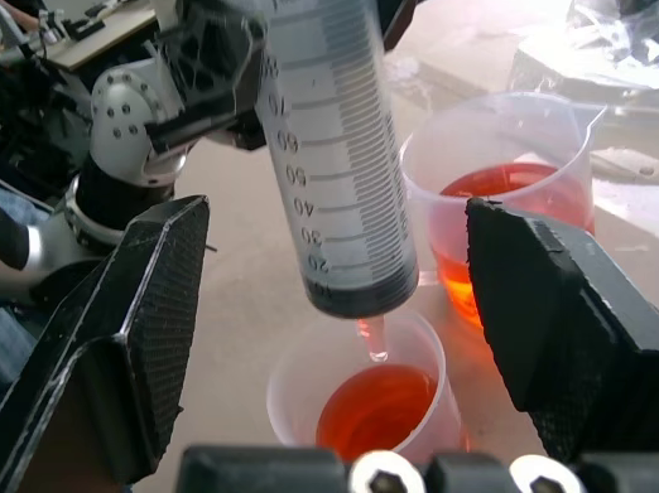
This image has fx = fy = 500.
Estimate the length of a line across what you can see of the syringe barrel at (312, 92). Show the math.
Actual span ~ 4.1 cm
Edge pixels: (256, 109), (381, 73)
Span in pixels = sqrt((381 - 256)**2 + (109 - 73)**2) = 130 px
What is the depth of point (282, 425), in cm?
21.6
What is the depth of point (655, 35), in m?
0.37
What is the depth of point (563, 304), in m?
0.07
